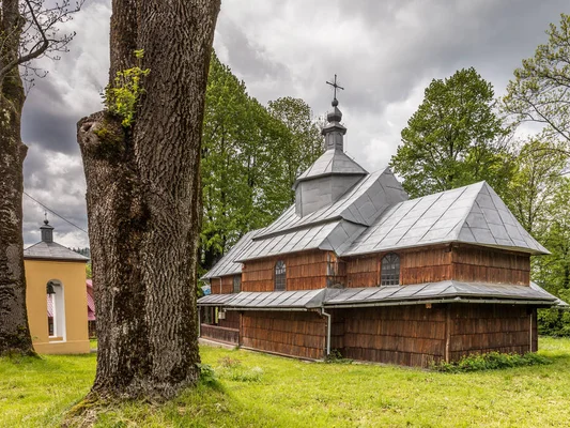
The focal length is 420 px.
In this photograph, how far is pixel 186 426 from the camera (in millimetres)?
3924

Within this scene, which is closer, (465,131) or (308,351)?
(308,351)

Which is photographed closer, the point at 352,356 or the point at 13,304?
the point at 13,304

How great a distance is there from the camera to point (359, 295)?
1299 cm

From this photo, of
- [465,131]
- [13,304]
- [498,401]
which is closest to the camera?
[498,401]

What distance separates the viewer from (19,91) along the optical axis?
33.6 feet

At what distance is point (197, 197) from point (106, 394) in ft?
7.14

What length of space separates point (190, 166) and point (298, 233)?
40.2 ft

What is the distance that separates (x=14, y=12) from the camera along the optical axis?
9.77 m

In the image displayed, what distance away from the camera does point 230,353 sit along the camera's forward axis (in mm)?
15731

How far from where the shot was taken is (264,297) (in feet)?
53.9

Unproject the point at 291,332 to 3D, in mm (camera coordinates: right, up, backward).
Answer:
(230, -4299, -15258)

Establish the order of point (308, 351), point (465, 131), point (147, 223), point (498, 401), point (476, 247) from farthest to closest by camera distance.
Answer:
point (465, 131) → point (308, 351) → point (476, 247) → point (498, 401) → point (147, 223)

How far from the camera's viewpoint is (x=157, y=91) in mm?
4346

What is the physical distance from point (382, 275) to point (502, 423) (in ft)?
25.3

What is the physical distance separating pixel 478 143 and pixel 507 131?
166 cm

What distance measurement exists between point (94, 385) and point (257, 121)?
2621cm

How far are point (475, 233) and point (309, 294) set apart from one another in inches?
218

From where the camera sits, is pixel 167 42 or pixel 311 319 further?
pixel 311 319

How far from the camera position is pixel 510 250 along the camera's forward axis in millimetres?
13050

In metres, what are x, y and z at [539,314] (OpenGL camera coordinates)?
(13.72, -5.39, -22.65)

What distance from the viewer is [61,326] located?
47.4ft

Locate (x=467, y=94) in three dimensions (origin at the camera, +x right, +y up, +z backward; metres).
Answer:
(10.33, 6.74, -23.72)
